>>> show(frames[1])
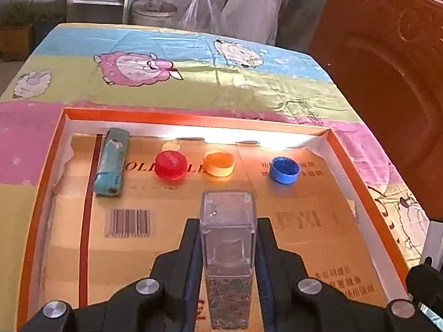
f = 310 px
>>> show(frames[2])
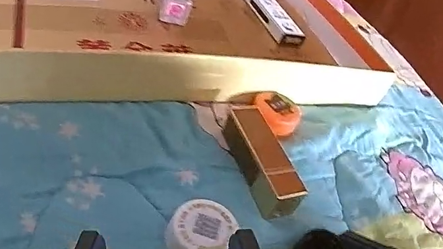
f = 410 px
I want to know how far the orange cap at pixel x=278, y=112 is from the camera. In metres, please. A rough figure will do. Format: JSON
{"result_m": 0.23}
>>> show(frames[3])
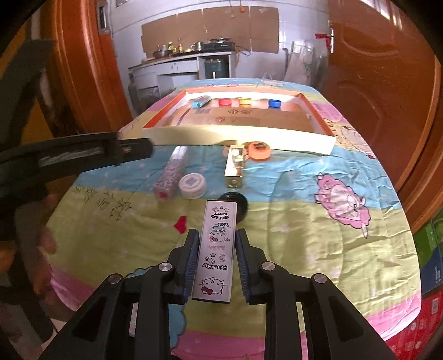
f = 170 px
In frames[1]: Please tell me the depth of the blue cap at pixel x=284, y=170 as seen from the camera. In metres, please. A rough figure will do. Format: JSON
{"result_m": 0.31}
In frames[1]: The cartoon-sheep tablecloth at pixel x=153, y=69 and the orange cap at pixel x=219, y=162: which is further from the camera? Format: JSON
{"result": "cartoon-sheep tablecloth"}
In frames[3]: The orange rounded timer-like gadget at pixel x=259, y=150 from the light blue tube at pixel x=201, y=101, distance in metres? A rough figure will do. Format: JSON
{"result_m": 0.22}
